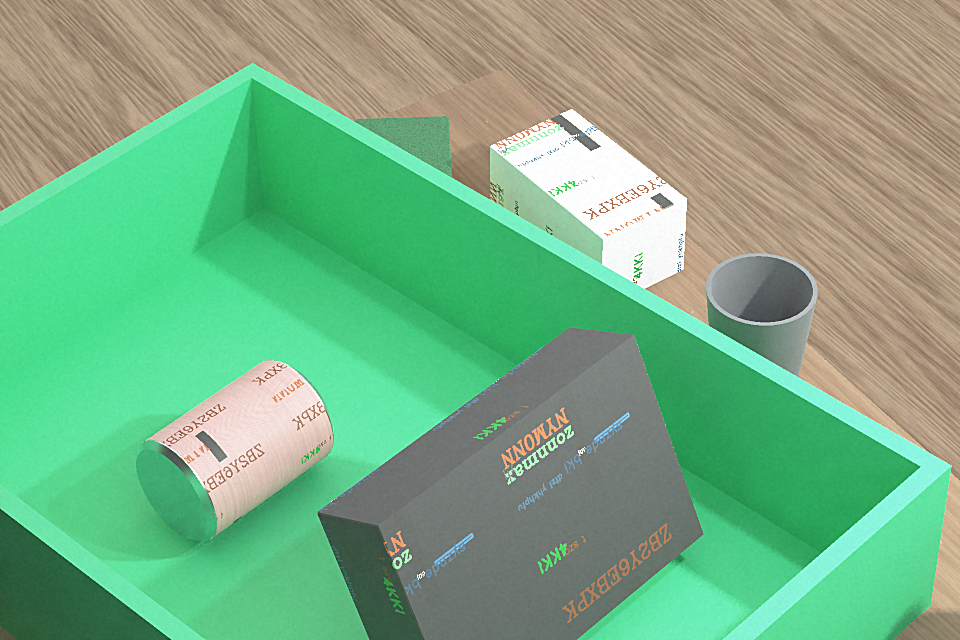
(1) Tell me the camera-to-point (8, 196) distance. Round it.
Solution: 11 feet
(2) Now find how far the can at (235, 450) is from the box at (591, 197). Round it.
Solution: 1 foot
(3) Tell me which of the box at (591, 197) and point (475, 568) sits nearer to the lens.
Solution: point (475, 568)
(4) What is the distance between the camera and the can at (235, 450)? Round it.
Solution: 5 feet
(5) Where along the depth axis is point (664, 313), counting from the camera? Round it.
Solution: 5 feet
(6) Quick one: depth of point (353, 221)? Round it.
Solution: 6 feet
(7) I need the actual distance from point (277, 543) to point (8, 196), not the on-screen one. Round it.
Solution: 6 feet
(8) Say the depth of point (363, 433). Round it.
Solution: 6 feet
